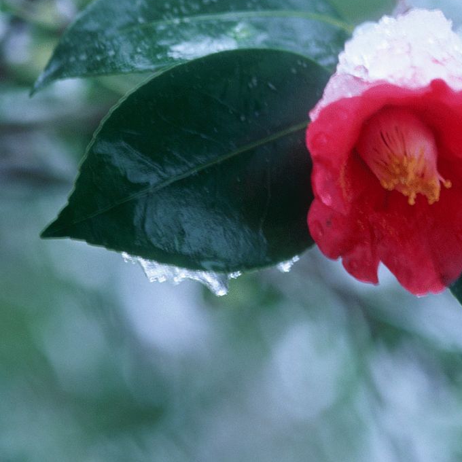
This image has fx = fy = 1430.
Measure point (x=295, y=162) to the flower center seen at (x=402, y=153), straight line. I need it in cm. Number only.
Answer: 2.5
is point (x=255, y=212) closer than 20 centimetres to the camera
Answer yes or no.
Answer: no
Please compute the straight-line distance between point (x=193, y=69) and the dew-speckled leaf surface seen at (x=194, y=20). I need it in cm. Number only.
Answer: 2.5
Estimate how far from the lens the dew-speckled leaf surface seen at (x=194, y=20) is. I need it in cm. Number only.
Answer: 32.8
